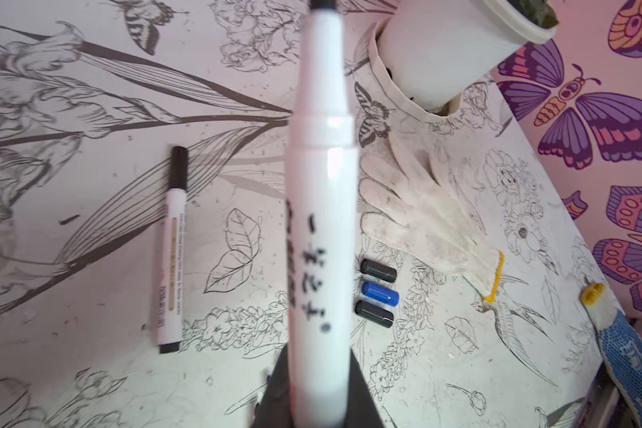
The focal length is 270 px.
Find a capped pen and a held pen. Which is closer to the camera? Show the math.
Capped pen: at (172, 248), depth ~ 18.6 cm
Held pen: at (321, 190), depth ~ 4.6 cm
Depths: 4.6 < 18.6
Answer: held pen
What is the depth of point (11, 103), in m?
0.180
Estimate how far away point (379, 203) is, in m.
0.284
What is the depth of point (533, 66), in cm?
50.4
